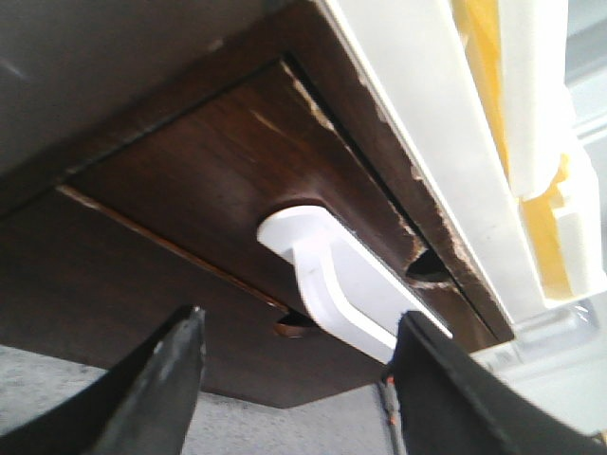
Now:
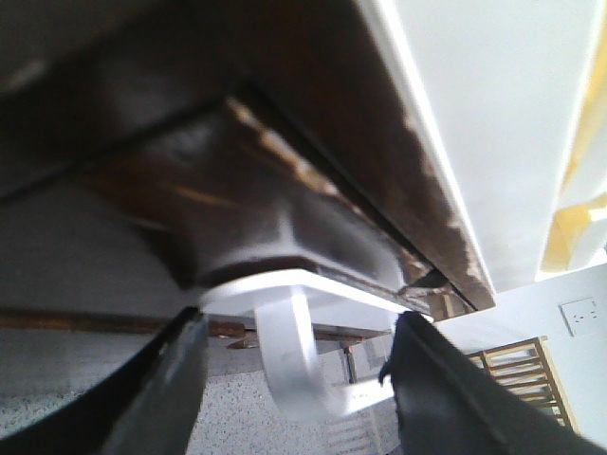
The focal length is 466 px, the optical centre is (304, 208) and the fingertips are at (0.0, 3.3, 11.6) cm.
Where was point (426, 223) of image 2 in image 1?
[394, 168]
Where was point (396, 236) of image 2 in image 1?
[381, 185]
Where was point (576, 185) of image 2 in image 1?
[517, 174]
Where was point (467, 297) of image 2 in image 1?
[473, 303]
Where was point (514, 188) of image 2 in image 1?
[465, 165]
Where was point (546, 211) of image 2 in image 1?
[503, 196]
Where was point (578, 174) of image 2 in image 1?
[512, 161]
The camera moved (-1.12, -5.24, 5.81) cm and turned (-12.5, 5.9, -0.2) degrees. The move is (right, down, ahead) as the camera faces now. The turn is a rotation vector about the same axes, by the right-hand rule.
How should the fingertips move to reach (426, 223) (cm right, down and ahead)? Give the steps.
Same point in image 1: (394, 168)
Lens distortion: small
With the camera's turn undone = (394, 168) rotated by (12.5, -5.9, 0.2) degrees = (348, 63)
Parallax in y = 63 - 223 = -160 px
Pixels from centre = 63 - 208 = -145 px
Depth = (focal length · move down - pixels from centre · move ahead) / parallax = (466 · (-5.24) - (-145) · 5.81) / (-160) = (-2441.84 - (-842.45)) / (-160) = -1599.39 / (-160) = 10.0 cm
Right of the camera = (x - centre x) · depth / focal length = (426 - 304) · 10.0 / 466 = 2.6 cm
Down from the camera = (y - centre y) · depth / focal length = (223 - 208) · 10.0 / 466 = 0.3 cm
From the fingertips = (right, down, depth) - fingertips = (2.6, 0.3, 10.0) - (0.0, 3.3, 11.6) = (2.6, -3.0, -1.6) cm
Between the fingers? no
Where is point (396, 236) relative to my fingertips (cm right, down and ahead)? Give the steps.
Same point in image 1: (381, 185)
Lens distortion: small
With the camera's turn undone = (381, 185) rotated by (12.5, -5.9, 0.2) degrees = (334, 81)
Parallax in y = 81 - 236 = -155 px
Pixels from centre = 81 - 208 = -127 px
Depth = (focal length · move down - pixels from centre · move ahead) / parallax = (466 · (-5.24) - (-127) · 5.81) / (-155) = (-2441.84 - (-737.87)) / (-155) = -1703.97 / (-155) = 11.0 cm
Right of the camera = (x - centre x) · depth / focal length = (396 - 304) · 11.0 / 466 = 2.2 cm
Down from the camera = (y - centre y) · depth / focal length = (236 - 208) · 11.0 / 466 = 0.7 cm
From the fingertips = (right, down, depth) - fingertips = (2.2, 0.7, 11.0) - (0.0, 3.3, 11.6) = (2.2, -2.6, -0.6) cm
Between the fingers? no
